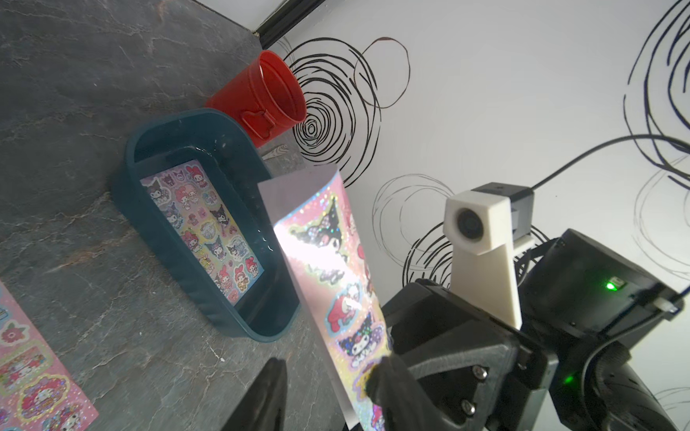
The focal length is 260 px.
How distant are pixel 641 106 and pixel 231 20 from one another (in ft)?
2.335

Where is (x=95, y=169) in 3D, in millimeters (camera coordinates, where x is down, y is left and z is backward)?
(-41, 235, -236)

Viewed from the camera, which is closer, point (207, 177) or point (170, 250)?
point (170, 250)

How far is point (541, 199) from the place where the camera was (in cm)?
49.0

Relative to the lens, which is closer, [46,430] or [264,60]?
[46,430]

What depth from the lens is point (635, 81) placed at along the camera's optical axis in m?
0.418

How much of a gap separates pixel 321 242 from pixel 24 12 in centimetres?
35.5

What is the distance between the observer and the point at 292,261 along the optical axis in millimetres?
89

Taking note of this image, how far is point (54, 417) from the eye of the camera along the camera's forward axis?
6.74 inches

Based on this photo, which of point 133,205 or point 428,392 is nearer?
point 428,392

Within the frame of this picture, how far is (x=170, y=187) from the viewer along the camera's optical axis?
0.287 metres

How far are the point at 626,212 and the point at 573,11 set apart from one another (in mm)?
310

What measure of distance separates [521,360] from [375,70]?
1.743 ft

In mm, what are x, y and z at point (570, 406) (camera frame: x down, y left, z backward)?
(136, -170, -206)

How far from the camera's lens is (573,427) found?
0.674 feet

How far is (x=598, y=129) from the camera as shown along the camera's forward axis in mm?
444

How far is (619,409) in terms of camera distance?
193mm
